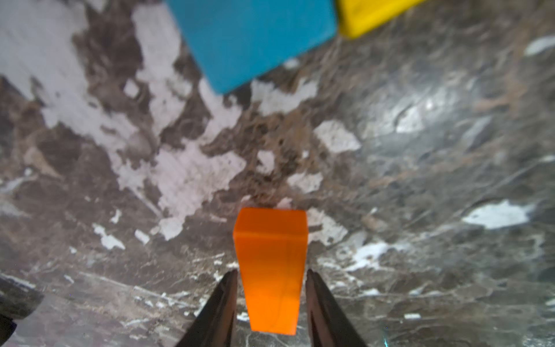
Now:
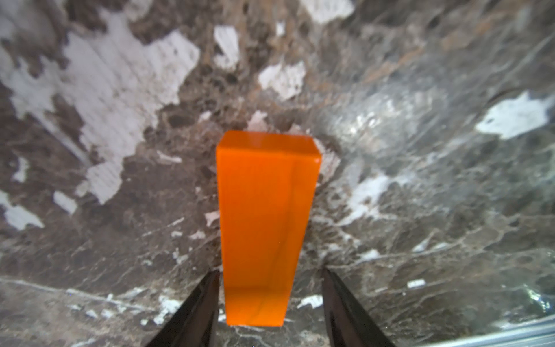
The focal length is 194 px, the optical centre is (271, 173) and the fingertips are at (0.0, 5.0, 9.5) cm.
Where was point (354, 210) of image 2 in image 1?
[358, 262]
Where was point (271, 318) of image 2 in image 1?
[285, 328]
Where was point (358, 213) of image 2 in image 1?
[361, 264]
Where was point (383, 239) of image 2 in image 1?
[382, 283]
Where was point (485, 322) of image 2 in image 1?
out of view
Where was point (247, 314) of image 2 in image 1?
[267, 324]
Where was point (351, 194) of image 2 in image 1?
[355, 252]
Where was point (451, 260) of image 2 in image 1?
[444, 303]
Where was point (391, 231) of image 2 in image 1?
[390, 278]
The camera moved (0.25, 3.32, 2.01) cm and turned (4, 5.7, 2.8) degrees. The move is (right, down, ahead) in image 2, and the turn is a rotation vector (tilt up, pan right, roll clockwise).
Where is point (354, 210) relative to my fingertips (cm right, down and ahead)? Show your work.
Match in image 1: (358, 262)
Lens distortion: small
Corrected for the turn = (358, 262) rotated by (-4, -5.7, -2.8) degrees = (343, 271)
Shift in y = 271 − 210 = 61 px
Pixels from centre = 271 − 173 = 98 px
Depth = (focal length × move down − pixels from centre × move ahead) / shift = (194 × 3.32 − 98 × 2.01) / 61 = (644.08 − 196.98) / 61 = 447.1 / 61 = 7.3 cm
Right of the camera = (x − centre x) × depth / focal length = (354 − 271) × 7.3 / 194 = 3.1 cm
Down from the camera = (y − centre y) × depth / focal length = (210 − 173) × 7.3 / 194 = 1.4 cm
Offset = (right, down, depth) − fingertips = (3.1, 1.4, 7.3) − (0.0, 5.0, 9.5) = (3.1, -3.6, -2.2) cm
If I closed now, would that point be between the fingertips? no
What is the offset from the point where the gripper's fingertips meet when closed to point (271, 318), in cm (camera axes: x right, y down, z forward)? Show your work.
Match in image 1: (285, 328)
Lens distortion: small, but non-square pixels can throw off triangulation
Depth by eye ≈ 9.6 cm
Right of the camera ≈ 0.0 cm
Down from the camera ≈ 6.7 cm
Offset = (right, down, depth) − fingertips = (0.0, 6.7, 9.6) − (0.0, 5.0, 9.5) = (0.0, 1.7, 0.1) cm
If I closed now, would that point be between the fingertips? maybe
